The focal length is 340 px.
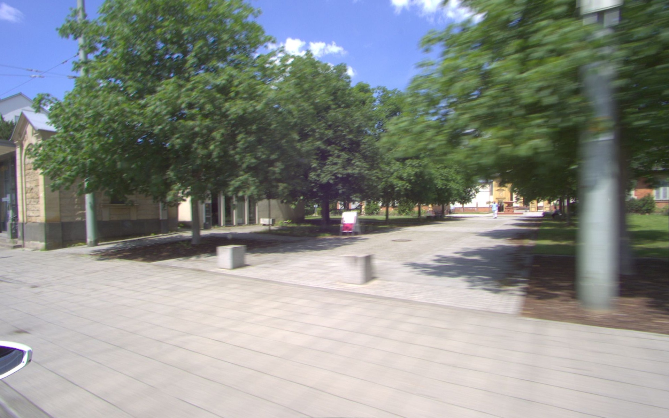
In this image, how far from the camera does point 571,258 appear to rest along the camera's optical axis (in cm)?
860

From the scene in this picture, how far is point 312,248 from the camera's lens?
11916mm

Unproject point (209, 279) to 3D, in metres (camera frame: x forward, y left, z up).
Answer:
(6.99, 2.56, -1.27)

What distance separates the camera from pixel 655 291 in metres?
5.17

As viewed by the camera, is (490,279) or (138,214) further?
(138,214)

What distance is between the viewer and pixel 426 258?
908 centimetres

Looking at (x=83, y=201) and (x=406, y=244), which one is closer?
(x=406, y=244)

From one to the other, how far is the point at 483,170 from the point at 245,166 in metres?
6.69

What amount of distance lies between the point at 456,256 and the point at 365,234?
838 cm

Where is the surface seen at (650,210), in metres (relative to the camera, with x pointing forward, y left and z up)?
(35.49, -32.77, 0.49)

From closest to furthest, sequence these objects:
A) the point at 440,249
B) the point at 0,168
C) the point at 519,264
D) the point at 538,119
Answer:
1. the point at 538,119
2. the point at 519,264
3. the point at 440,249
4. the point at 0,168

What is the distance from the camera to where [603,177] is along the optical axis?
443 cm

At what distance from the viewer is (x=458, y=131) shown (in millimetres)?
6030

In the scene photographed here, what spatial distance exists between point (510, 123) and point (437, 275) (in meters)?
3.23

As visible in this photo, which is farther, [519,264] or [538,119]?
[519,264]

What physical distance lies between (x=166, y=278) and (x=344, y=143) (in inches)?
453

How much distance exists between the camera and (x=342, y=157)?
16149 mm

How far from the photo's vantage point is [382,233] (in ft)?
58.4

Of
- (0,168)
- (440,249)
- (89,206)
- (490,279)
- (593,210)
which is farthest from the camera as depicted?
(0,168)

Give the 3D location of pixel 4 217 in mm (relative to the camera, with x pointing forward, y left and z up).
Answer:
(17918, 17314, -105)

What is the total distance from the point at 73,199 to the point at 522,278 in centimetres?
1624

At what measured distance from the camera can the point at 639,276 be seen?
584cm

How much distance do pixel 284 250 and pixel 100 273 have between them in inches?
201
